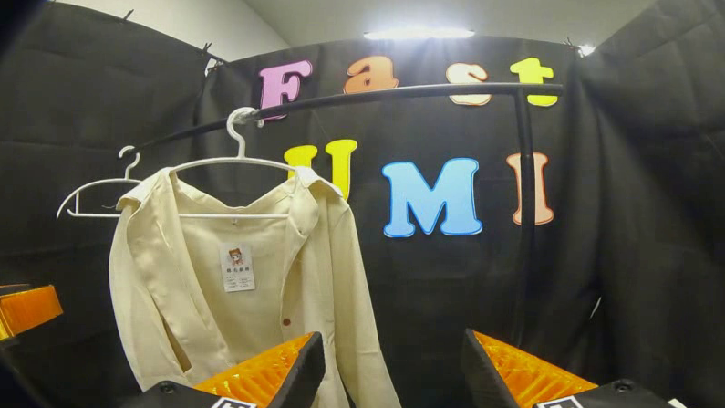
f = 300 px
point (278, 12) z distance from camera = 74.2 inches
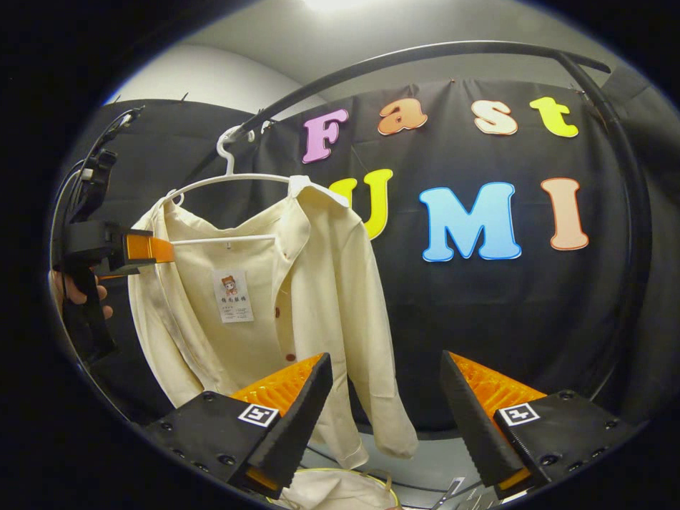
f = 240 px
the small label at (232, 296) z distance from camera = 12.2 inches
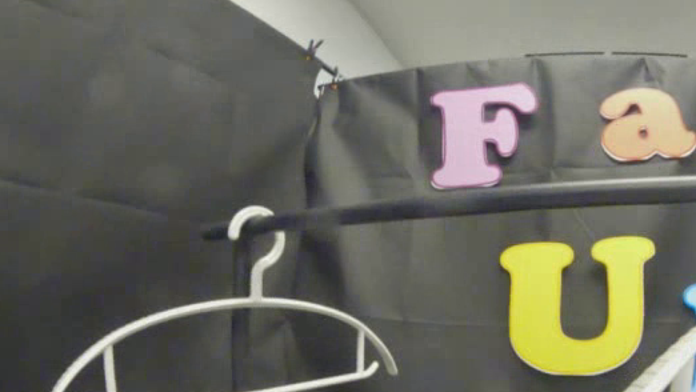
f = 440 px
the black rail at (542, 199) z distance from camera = 9.9 inches
